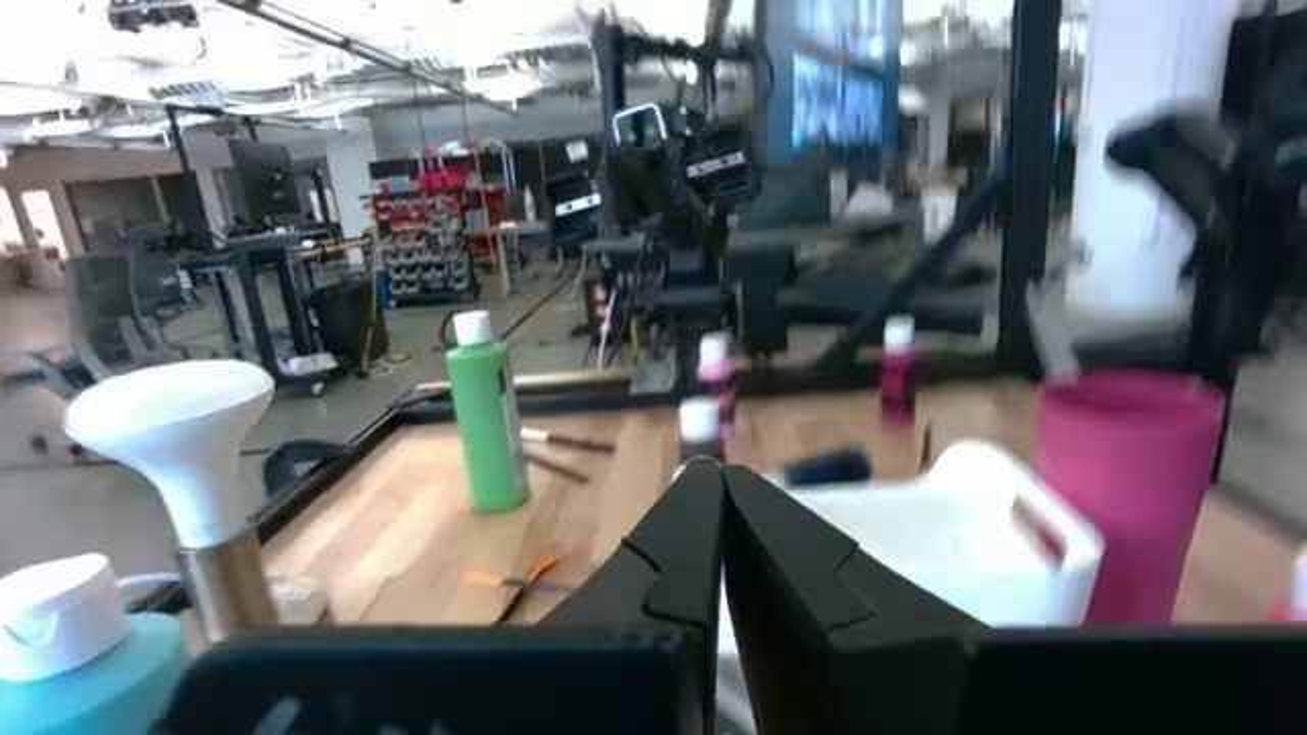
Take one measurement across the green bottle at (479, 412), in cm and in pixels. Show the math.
Real size: about 4.1 cm
Edges: (455, 416), (516, 406)
Size in pixels = sqrt((516 - 455)^2 + (416 - 406)^2) = 62 px
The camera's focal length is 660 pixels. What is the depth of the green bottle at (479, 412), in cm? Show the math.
Distance = focal length * real size / size in pixels = 660 * 4.1 / 62 = 43.6 cm
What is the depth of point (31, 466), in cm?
242.4
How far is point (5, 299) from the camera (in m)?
3.187
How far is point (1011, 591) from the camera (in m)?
0.294
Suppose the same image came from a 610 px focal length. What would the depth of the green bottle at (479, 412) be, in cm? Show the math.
Distance = focal length * real size / size in pixels = 610 * 4.1 / 62 = 40.3 cm
